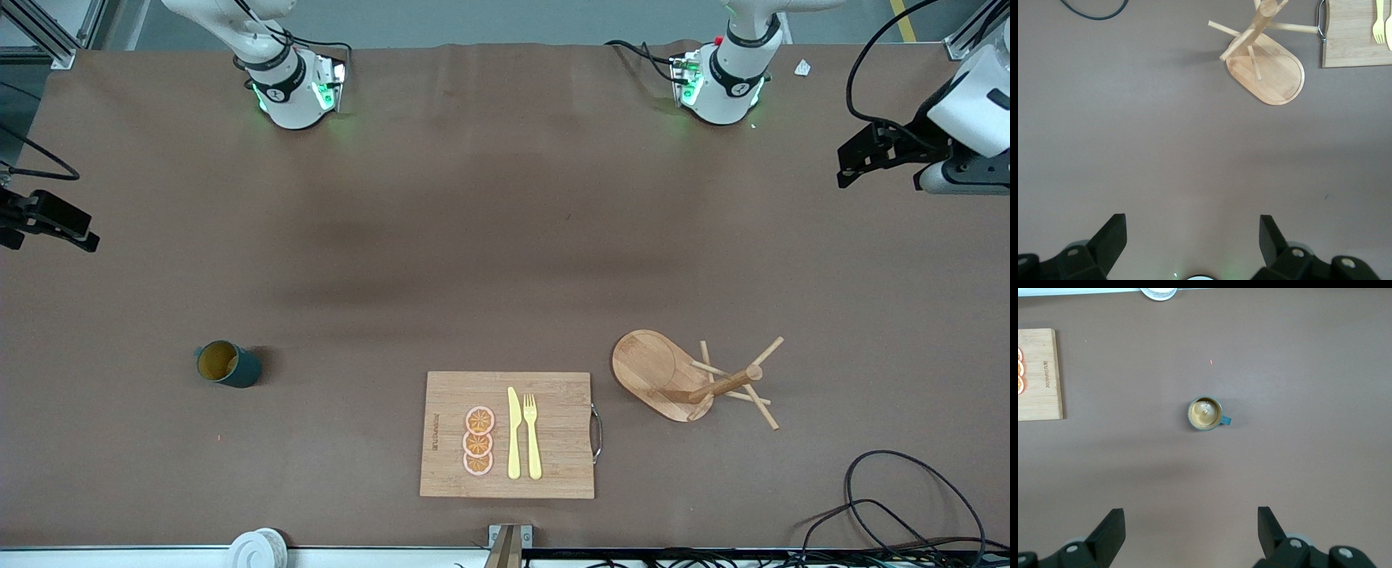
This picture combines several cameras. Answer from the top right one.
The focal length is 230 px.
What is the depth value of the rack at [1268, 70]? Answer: about 58.0cm
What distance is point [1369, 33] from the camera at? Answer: about 55.1cm
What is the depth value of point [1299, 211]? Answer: about 66.1cm
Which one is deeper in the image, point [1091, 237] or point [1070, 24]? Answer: point [1091, 237]
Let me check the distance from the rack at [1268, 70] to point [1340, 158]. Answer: about 31.8cm
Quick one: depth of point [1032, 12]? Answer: about 57.6cm
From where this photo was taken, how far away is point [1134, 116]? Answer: about 62.0cm
